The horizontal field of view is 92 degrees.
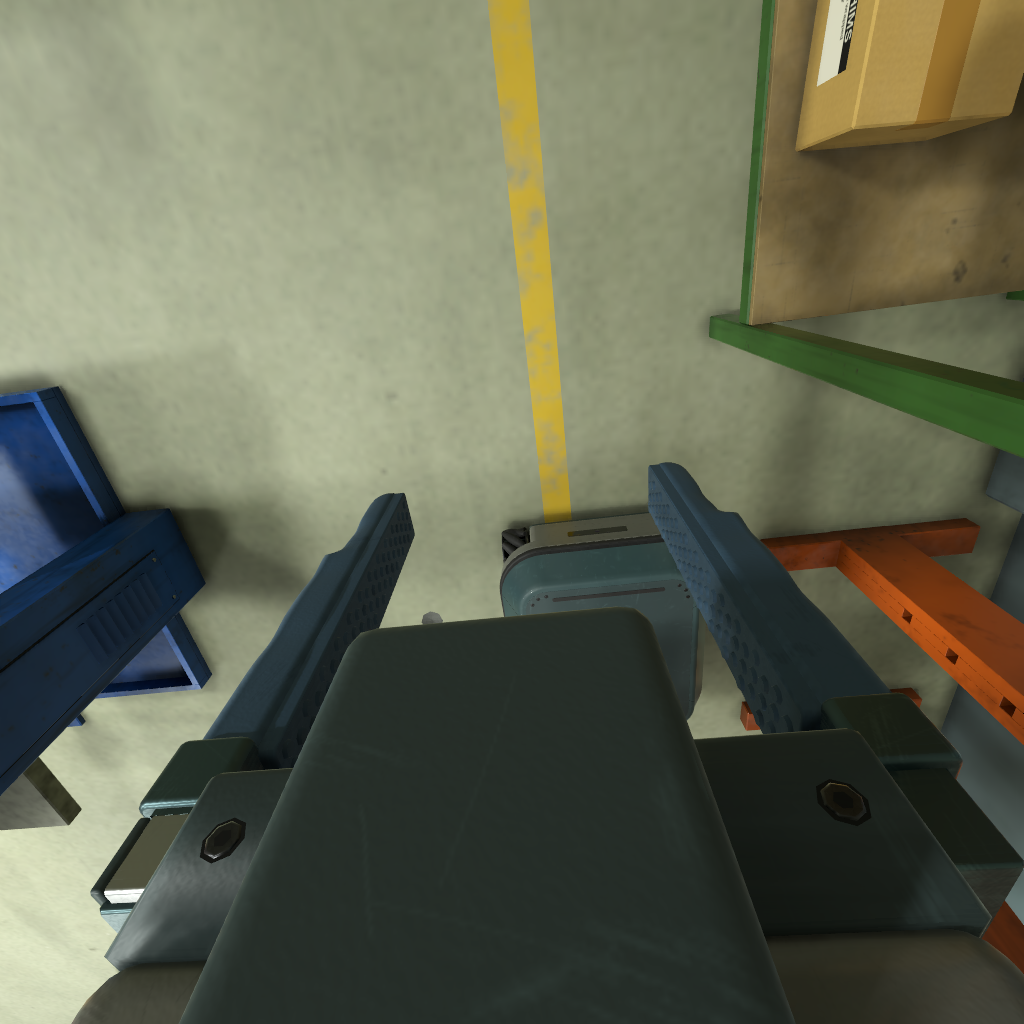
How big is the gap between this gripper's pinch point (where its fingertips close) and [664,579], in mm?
961

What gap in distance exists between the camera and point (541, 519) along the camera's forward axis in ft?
4.233

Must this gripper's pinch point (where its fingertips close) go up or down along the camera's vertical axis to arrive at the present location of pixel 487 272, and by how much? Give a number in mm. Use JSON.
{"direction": "up", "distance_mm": 495}

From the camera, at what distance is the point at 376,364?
1116mm

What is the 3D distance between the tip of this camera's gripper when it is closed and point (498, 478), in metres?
1.074

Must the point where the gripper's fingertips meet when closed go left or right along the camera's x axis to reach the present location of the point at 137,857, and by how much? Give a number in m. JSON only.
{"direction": "left", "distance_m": 0.054}

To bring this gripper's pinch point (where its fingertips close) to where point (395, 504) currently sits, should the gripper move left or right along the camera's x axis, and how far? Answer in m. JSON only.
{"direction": "left", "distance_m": 0.043}

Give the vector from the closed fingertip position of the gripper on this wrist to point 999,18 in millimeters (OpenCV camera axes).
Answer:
(575, -584, 420)

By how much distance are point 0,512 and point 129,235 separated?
821 millimetres

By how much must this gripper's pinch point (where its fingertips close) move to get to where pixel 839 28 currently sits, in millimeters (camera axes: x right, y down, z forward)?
(424, -631, 481)

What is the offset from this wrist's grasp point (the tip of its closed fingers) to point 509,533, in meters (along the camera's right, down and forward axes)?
(-0.011, 0.057, 1.063)

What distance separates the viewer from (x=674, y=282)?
1036mm

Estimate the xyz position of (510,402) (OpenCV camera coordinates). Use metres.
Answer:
(-0.003, -0.255, 1.153)

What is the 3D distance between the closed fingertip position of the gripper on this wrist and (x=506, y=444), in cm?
104.3

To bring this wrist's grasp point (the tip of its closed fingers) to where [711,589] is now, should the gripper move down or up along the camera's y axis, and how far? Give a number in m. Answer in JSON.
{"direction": "down", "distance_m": 0.021}

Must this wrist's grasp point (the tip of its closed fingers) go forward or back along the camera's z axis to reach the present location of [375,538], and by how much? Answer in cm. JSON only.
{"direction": "back", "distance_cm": 2.9}

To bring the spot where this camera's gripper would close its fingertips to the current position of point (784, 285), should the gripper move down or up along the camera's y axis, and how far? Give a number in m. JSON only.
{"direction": "up", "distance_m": 0.388}

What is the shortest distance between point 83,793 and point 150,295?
6.086ft

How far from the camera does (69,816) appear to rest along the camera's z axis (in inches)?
44.85

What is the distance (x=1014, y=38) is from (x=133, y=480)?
5.782ft
